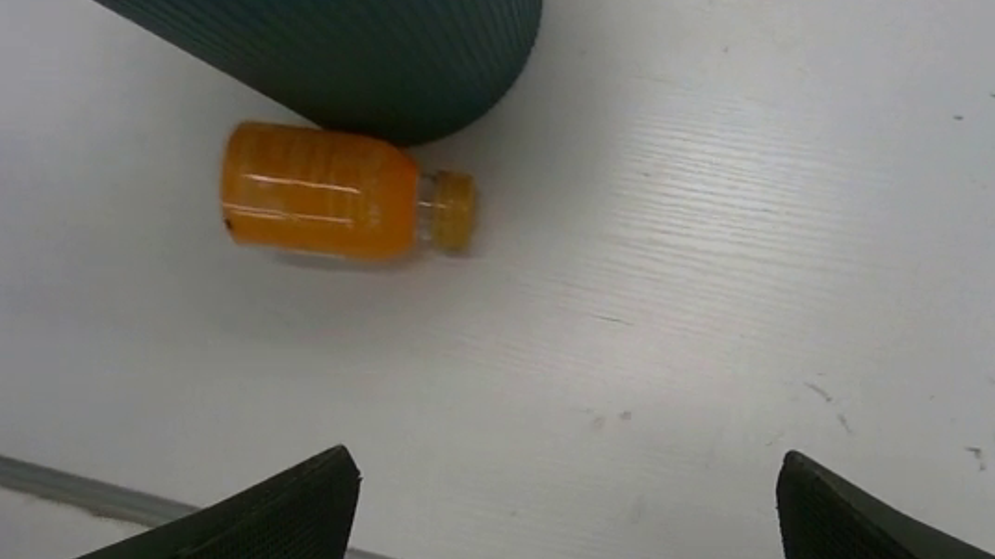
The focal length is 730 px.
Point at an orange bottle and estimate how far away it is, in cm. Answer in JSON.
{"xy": [303, 188], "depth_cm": 34.0}
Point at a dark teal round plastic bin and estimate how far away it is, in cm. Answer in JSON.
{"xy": [390, 34], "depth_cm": 27.0}
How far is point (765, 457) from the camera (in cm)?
38.3
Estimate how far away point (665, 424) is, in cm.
38.8
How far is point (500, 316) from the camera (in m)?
0.397
